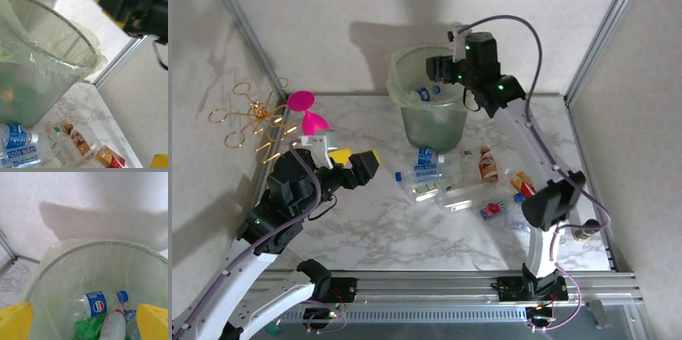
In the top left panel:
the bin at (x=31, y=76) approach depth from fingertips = 11.0 inches
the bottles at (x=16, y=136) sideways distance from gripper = left 4.8 inches
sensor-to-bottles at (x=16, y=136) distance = 17.3 inches
